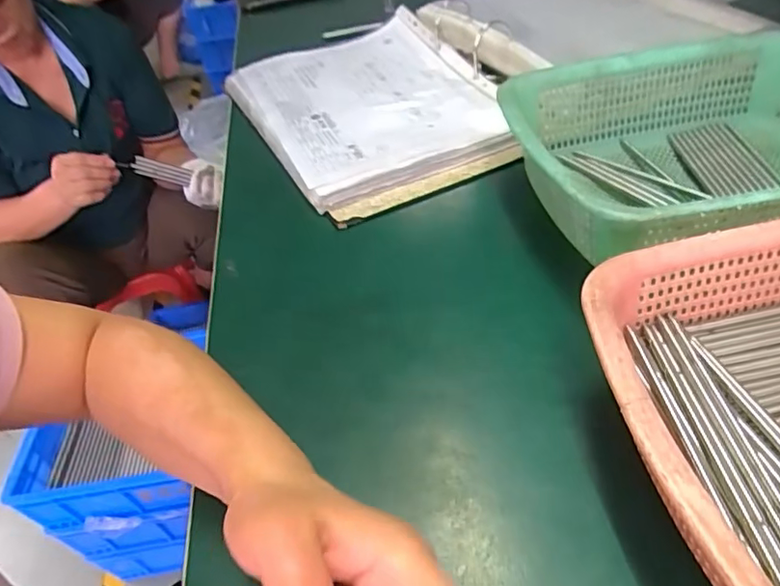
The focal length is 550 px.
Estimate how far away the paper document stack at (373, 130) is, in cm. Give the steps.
Edges: (275, 156), (485, 76)
Real size ≈ 23.7 cm
Size in pixels = sqrt((485 - 275)^2 + (156 - 76)^2) = 225 px
Depth = focal length * real size / size in pixels = 550 * 23.7 / 225 = 57.9 cm
